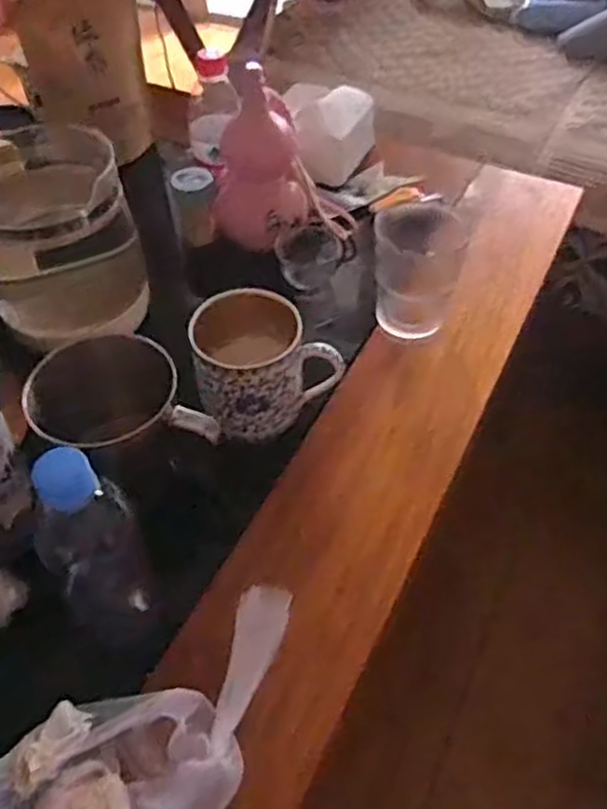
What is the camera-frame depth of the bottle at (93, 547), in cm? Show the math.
Edges: (46, 450), (140, 640)
Physical size across the line of sight ~ 14.1 cm
Size in pixels = sqrt((140 - 46)**2 + (640 - 450)**2) = 212 px
Focal length ~ 740 px
Distance = focal length * physical size / size in pixels = 740 * 14.1 / 212 = 49.2 cm
